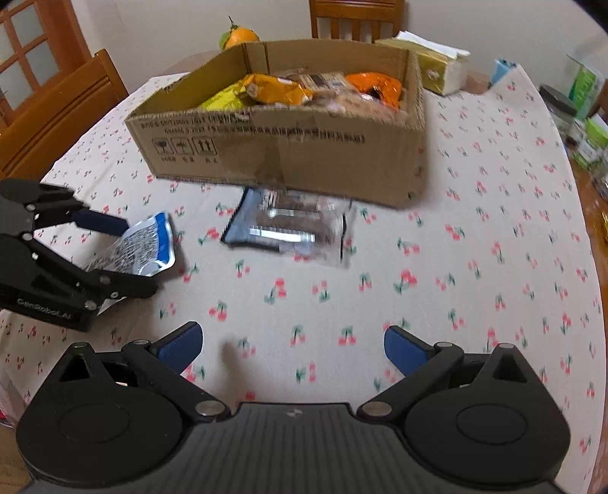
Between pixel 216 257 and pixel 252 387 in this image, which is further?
pixel 216 257

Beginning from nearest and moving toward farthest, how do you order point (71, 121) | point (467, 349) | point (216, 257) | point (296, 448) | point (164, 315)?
1. point (296, 448)
2. point (467, 349)
3. point (164, 315)
4. point (216, 257)
5. point (71, 121)

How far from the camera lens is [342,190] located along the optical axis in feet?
0.692

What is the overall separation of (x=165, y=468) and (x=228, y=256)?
17.6cm

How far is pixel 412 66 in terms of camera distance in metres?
0.246

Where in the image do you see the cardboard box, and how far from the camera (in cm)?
[281, 160], 20.2 cm

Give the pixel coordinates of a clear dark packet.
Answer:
(293,228)

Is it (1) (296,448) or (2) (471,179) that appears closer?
(1) (296,448)

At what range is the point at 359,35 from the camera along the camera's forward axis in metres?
0.867

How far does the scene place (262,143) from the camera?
193 mm

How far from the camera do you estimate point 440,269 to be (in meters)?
0.181

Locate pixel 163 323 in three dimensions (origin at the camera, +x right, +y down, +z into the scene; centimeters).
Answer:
(-9.1, 4.4, 18.0)

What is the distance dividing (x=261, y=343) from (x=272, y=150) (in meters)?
0.135

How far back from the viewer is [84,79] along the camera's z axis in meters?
0.396

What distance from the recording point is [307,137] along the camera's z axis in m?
0.179

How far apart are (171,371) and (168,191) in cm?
22.9

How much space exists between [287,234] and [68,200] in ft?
0.626

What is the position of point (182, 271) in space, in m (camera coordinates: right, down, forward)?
(-0.084, 0.008, 0.202)

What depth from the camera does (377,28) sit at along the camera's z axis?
31.82 inches
